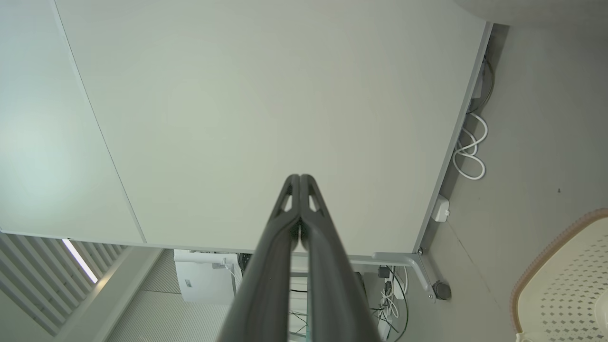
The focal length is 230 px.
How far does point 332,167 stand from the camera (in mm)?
797

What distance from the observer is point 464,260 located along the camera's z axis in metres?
0.76

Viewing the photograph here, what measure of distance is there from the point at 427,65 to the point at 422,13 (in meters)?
0.13

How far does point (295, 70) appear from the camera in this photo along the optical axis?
0.65m

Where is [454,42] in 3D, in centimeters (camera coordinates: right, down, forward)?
(40.3, -33.4, 59.7)

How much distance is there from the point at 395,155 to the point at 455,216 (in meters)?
0.33

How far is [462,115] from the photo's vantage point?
68.9 cm

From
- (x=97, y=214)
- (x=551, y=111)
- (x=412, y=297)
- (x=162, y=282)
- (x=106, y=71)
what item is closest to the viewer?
(x=551, y=111)

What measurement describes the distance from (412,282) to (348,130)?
91.2 centimetres

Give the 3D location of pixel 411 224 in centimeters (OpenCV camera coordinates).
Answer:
(43.0, 21.8, 91.1)

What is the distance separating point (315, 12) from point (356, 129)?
336mm

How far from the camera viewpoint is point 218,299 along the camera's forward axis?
1400mm

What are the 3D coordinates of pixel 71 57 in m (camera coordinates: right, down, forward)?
(-0.661, -0.321, 0.636)

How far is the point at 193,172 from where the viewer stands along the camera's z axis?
0.82m

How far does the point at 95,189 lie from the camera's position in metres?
0.87

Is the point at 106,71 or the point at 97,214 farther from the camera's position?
the point at 97,214

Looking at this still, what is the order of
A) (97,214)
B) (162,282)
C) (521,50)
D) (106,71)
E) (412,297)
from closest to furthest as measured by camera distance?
(521,50)
(106,71)
(97,214)
(412,297)
(162,282)

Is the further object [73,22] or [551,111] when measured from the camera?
[73,22]

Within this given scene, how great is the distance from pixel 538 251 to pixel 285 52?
0.78m

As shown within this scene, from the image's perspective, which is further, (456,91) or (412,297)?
(412,297)

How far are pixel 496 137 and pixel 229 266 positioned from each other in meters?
1.29

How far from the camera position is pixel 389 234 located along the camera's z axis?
3.093 feet

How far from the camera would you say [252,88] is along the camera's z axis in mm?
675
